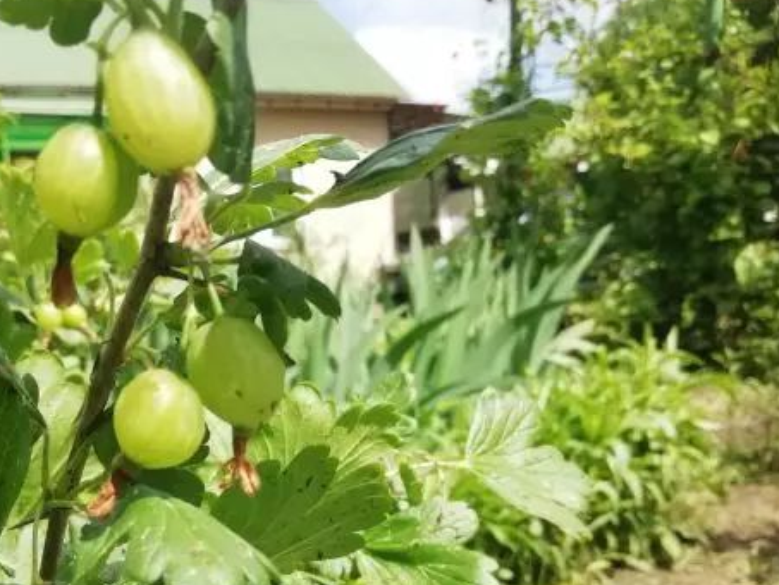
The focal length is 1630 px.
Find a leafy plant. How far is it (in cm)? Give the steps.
Location: (451, 322)
Opposite edges: (303, 360), (575, 291)
Apparent size = √((575 - 303)² + (360 - 291)²) = 281 px
Real size ≈ 72.0 cm
Distance = focal length × real size / apparent size = 1630 × 72.0 / 281 = 417.7 cm
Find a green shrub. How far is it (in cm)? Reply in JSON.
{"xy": [621, 465], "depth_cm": 410.0}
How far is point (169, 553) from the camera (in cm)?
242.0
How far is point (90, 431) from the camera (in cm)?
246.3
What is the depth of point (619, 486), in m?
4.118
